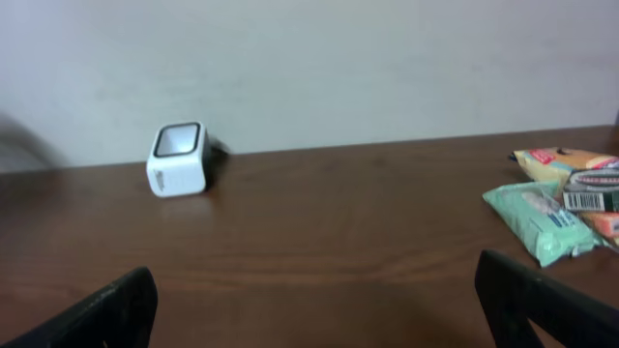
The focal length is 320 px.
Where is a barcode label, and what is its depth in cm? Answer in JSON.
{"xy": [581, 202], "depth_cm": 31.8}
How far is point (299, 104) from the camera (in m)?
0.585
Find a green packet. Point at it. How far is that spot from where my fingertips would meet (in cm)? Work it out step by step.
Where the fingertips would meet: pixel (305, 287), depth ≈ 9.5 cm
Green packet: pixel (555, 236), depth ≈ 31.3 cm
Ahead = object depth - fingertip depth = 31.3 - 9.5 = 21.8 cm
Right of the fingertips ≈ 25.1 cm
Down from the fingertips ≈ 3.0 cm
Straight-line distance = √(ahead² + right² + down²) = √(21.8² + 25.1² + 3.0²) = 33.4 cm
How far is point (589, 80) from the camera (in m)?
0.542
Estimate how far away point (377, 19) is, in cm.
51.1
